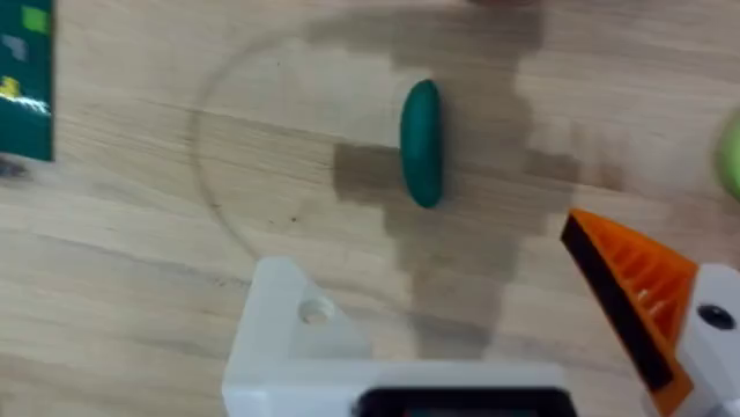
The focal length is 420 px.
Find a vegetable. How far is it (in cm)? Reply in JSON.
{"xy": [421, 141], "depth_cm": 30.1}
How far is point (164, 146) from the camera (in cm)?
35.1
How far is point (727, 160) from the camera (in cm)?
31.2
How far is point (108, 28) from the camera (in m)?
0.333
